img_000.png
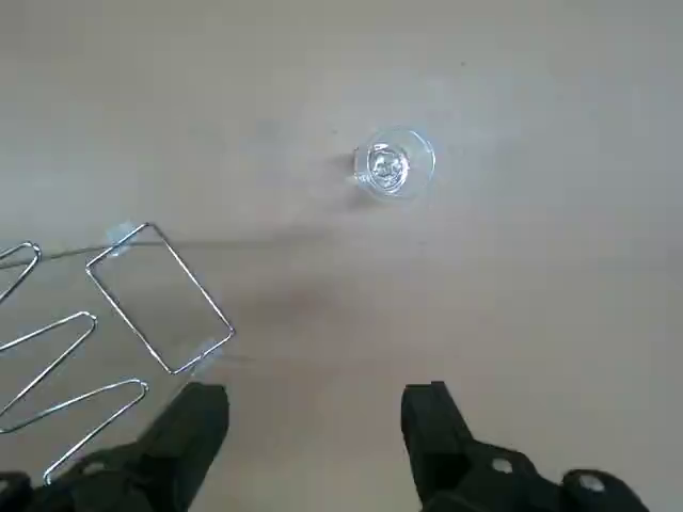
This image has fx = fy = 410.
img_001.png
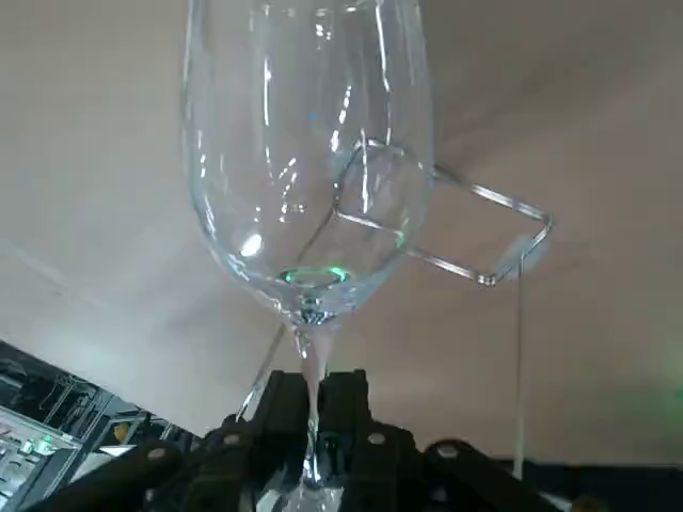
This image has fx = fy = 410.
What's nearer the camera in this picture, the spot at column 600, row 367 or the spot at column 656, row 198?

spot at column 656, row 198

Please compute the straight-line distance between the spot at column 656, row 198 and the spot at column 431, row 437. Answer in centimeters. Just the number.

72.0

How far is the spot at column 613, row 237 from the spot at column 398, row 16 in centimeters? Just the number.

28.3

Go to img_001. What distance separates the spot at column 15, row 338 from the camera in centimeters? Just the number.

132.6

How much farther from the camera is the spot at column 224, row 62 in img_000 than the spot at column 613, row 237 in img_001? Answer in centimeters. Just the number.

14.5

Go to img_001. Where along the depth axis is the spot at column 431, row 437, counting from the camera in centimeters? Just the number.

91.1

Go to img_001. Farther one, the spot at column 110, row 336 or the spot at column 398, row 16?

spot at column 110, row 336

